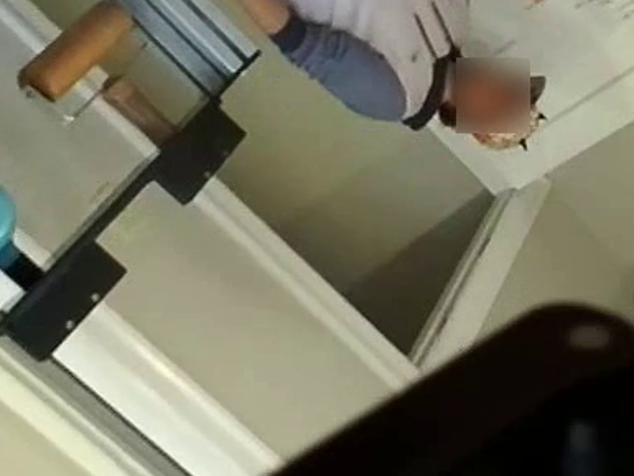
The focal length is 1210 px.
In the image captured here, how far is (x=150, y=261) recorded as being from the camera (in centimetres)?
297.5

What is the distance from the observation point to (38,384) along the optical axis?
11.733 ft

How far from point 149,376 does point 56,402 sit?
0.804m

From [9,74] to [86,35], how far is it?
196.9 cm

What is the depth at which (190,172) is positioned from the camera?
3.808 feet

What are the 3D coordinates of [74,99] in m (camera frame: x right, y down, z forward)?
(-0.221, -0.132, 1.187)

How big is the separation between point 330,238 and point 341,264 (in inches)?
4.43

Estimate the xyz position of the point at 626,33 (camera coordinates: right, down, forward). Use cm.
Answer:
(85.9, -56.9, 326.5)

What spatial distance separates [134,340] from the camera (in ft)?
9.356

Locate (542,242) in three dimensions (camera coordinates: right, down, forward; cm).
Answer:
(69.3, 1.9, 368.9)

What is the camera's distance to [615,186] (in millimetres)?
3709

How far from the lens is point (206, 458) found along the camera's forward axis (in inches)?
117.56

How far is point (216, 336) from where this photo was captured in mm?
2998

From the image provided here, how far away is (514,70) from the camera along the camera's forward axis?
3.512 m

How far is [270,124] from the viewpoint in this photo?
158.50 inches
